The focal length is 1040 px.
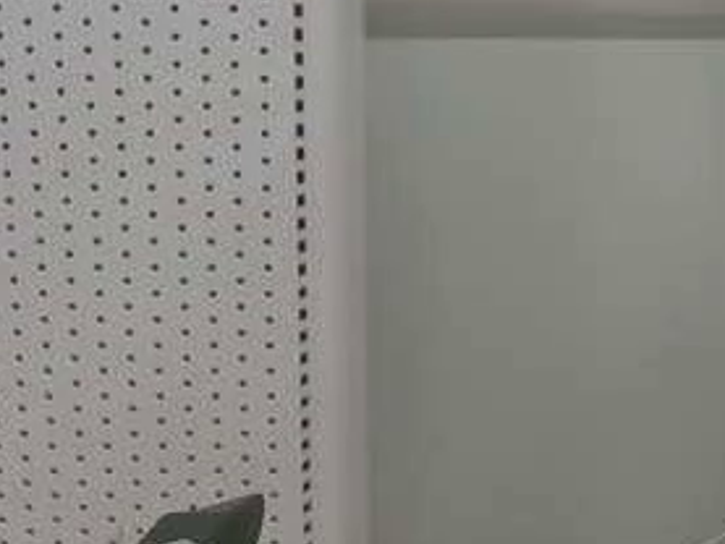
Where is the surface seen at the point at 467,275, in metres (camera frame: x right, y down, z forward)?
(0.118, 0.004, 1.140)

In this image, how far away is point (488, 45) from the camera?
3.596ft

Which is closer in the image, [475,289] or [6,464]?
[6,464]

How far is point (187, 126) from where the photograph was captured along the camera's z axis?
1.989 feet

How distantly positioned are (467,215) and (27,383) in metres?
0.598

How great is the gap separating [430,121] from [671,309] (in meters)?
0.340

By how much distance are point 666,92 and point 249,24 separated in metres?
0.633

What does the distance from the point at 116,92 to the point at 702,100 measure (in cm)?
70.6

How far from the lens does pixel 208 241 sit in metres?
0.617

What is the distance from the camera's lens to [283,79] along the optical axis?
60.0cm

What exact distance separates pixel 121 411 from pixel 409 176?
55.9 cm

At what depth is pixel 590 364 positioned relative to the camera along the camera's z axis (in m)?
1.146

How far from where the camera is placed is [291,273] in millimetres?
619

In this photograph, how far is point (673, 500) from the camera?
1165 millimetres

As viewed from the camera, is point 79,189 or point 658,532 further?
point 658,532

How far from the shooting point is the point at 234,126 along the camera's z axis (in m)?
0.605

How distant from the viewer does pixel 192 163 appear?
610mm

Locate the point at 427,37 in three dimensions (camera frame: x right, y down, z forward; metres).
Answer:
(0.071, -0.250, 1.099)

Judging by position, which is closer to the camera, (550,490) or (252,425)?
(252,425)

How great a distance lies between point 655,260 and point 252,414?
63.3 cm

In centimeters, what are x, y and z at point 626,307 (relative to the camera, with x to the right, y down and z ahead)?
(29.6, 3.9, 113.2)
